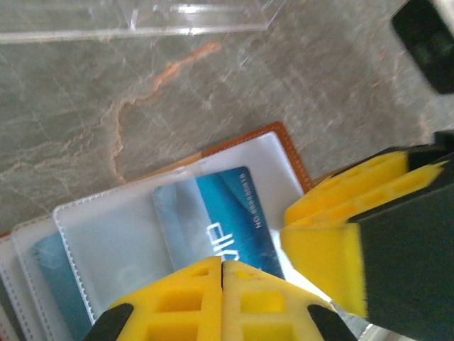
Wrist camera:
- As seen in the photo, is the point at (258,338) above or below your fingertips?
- below
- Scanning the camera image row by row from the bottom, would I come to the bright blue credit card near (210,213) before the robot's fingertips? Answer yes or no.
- no
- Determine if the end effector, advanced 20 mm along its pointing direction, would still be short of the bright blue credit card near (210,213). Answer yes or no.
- yes
